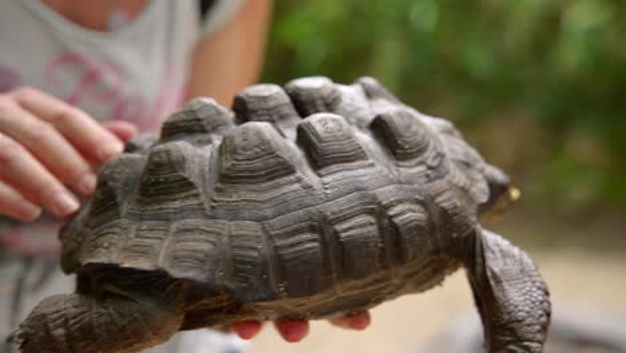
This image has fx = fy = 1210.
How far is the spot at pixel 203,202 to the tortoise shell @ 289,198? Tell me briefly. I get 5.6 cm.
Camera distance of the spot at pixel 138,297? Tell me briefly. It's roughly 78.4 cm from the lens.
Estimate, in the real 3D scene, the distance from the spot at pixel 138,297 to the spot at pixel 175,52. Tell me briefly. That's roughly 37.6 cm.
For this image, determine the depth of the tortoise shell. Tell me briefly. Close to 79.1 cm.
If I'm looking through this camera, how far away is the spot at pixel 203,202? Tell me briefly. The camera is 78.5 cm from the spot at pixel 203,202.
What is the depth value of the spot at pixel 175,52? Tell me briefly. It's 110.7 cm away.
